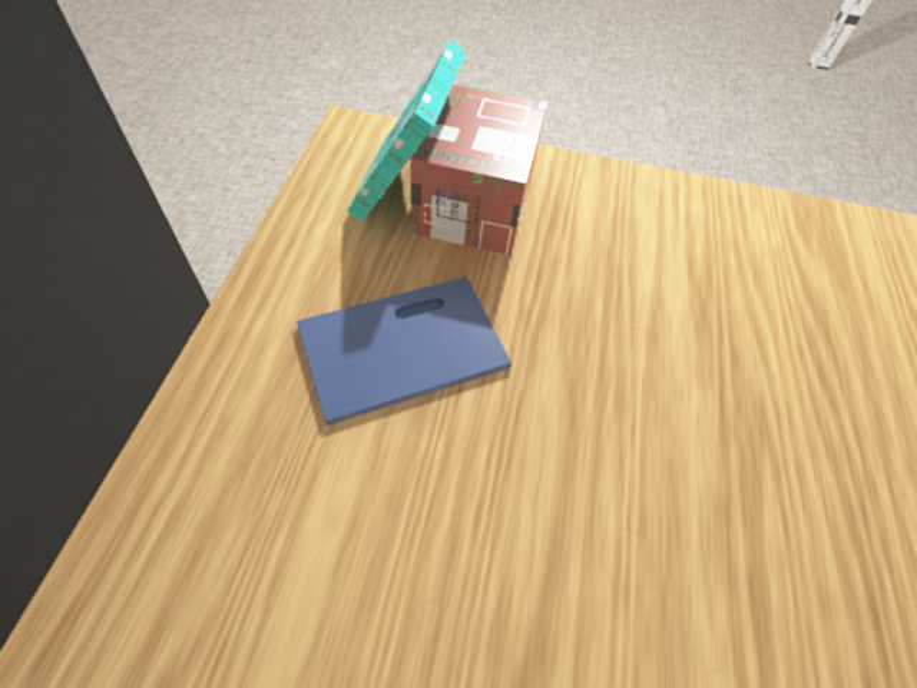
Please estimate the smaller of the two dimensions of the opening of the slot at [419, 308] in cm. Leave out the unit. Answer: 1.3
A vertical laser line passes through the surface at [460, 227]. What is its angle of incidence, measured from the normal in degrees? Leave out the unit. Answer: 90
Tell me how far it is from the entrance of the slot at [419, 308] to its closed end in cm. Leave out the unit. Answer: 0.6
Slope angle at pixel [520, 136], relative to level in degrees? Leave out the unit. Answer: 0
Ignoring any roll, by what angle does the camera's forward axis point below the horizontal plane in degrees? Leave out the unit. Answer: 56
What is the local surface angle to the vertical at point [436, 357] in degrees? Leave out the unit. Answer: 90
